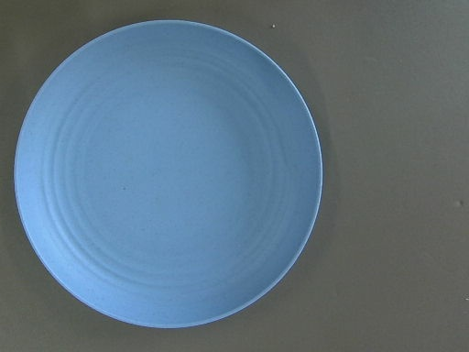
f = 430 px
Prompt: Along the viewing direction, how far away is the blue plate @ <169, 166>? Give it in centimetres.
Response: Looking through the camera, the blue plate @ <169, 166> is about 33.6 cm away.

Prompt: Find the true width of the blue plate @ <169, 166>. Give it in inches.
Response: The breadth of the blue plate @ <169, 166> is about 9.1 in.

